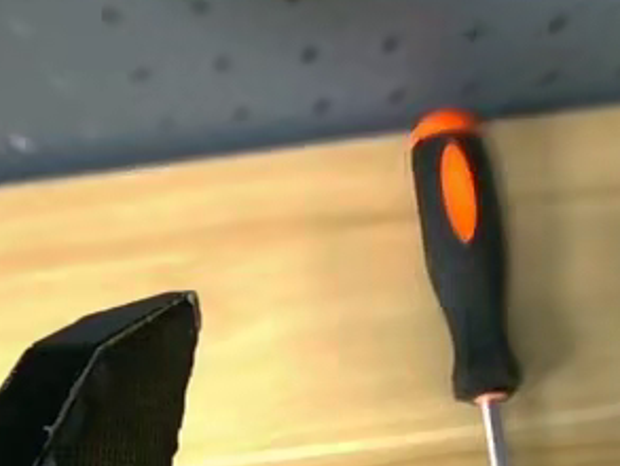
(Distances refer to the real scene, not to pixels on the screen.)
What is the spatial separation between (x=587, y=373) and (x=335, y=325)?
72 mm

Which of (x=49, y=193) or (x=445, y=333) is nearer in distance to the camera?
(x=445, y=333)

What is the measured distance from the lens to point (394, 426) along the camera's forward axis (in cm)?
22.6

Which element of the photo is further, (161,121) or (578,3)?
(161,121)

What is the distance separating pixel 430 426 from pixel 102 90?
143 mm

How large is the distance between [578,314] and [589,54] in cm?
8.2

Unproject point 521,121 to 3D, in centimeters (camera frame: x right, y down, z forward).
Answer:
(6.8, -3.6, 26.4)

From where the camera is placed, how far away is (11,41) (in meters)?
0.25

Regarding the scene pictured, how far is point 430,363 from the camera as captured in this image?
23.3 centimetres

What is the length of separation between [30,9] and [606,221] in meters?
0.17

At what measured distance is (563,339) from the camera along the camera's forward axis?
229 mm

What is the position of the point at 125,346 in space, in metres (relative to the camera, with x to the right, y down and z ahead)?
(-0.017, 0.011, 0.082)

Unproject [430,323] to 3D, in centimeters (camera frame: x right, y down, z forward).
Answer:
(3.5, 2.6, 23.9)

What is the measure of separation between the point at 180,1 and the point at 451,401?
0.435ft

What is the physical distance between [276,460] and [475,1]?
13.9 cm

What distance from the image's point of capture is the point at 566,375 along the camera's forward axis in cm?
22.4

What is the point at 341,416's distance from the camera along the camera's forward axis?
0.755 feet

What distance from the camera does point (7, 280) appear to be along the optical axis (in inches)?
10.61

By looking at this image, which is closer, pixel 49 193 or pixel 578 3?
pixel 578 3

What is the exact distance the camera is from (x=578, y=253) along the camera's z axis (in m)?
0.24

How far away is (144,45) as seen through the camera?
25.0cm
